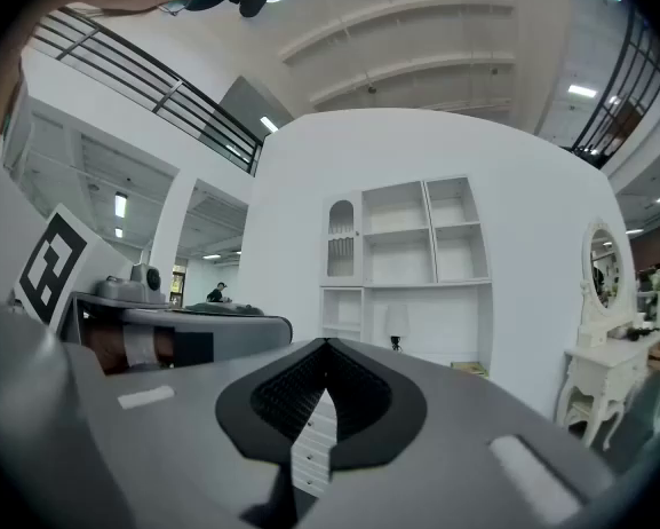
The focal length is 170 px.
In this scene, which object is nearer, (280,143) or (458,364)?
(458,364)

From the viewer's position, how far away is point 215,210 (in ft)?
8.180

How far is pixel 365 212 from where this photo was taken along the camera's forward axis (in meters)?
1.145

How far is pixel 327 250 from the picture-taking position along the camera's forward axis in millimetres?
1138

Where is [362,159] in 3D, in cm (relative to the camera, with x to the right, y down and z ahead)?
(29.7, -96.3, 142.3)

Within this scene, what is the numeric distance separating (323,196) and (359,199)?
57.7cm

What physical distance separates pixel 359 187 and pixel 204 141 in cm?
231.5

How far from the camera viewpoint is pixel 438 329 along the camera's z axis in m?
0.970

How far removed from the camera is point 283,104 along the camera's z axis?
3.249m

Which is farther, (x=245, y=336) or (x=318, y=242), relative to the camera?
(x=318, y=242)

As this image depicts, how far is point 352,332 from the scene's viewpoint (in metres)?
1.222

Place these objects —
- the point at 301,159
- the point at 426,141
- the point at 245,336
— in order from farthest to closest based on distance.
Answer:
the point at 301,159 > the point at 426,141 > the point at 245,336

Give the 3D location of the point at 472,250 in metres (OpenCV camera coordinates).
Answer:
(0.885, -0.079, 0.890)

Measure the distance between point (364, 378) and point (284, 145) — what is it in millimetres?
2702

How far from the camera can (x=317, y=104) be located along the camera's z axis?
3794 mm

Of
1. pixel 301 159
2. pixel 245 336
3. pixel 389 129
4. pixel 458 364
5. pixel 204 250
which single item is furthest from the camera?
pixel 204 250

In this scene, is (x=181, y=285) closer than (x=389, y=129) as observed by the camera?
No

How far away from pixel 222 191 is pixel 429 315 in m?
2.478

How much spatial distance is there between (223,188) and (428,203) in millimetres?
2198

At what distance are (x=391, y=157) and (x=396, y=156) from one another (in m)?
0.041

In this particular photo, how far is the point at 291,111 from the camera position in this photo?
344.2 cm

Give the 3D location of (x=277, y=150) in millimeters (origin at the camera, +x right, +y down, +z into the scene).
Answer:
(-753, -1619, 2122)

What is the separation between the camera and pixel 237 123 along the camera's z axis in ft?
6.565
